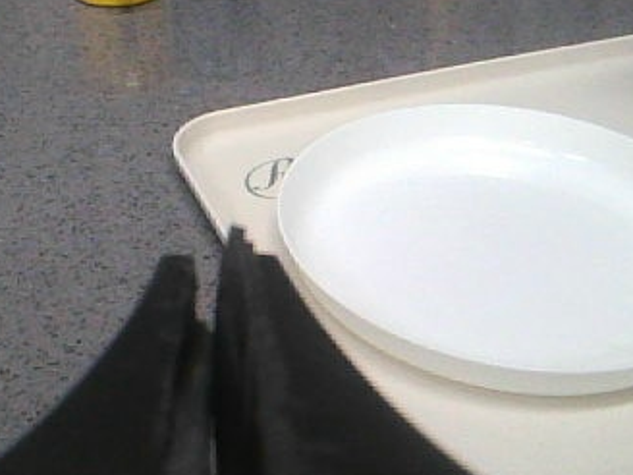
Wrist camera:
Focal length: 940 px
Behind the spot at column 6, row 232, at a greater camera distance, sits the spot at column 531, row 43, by 18.7 cm.
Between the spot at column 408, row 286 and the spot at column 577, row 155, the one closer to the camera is the spot at column 408, row 286.
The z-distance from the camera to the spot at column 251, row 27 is 61.0 cm.
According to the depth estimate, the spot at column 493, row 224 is 42.2 cm from the camera.
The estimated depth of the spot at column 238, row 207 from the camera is 43.0 cm.
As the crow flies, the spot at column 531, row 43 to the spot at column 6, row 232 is 35.0 cm.
